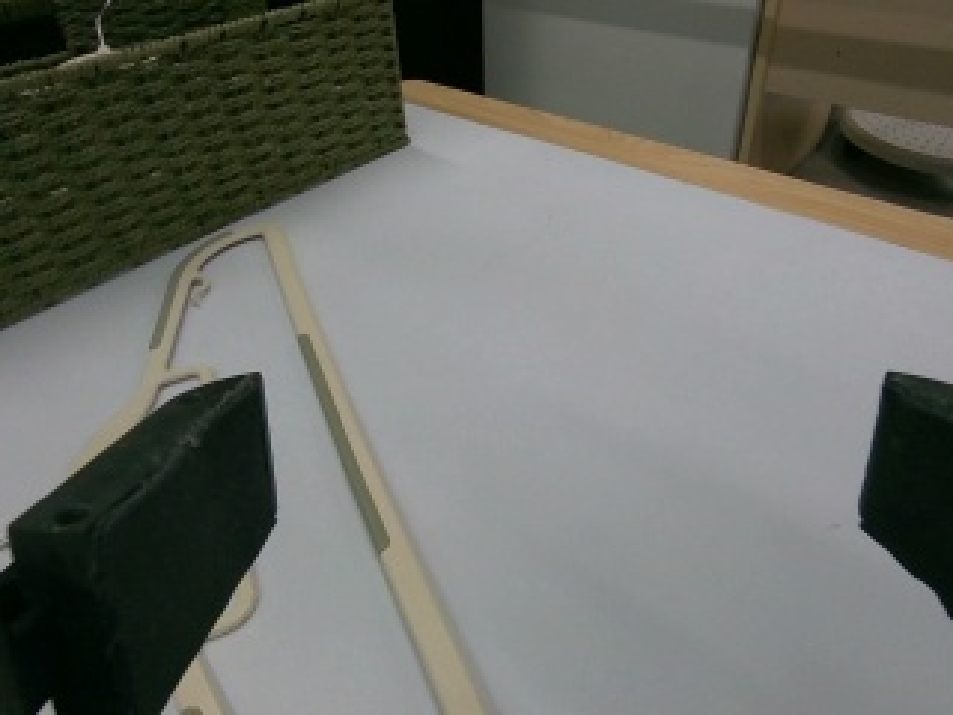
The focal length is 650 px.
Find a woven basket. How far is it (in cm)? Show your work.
Position in the image: (64, 168)
Edge pixels: (80, 63), (162, 252)
Size in the image = √((162 - 80)² + (252 - 63)²) = 206 px
True size ≈ 11.4 cm
Distance from the camera = focal length × true size / size in the image = 650 × 11.4 / 206 = 36.0 cm
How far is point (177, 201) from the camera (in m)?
0.41
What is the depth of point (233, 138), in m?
0.42
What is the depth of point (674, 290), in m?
0.36
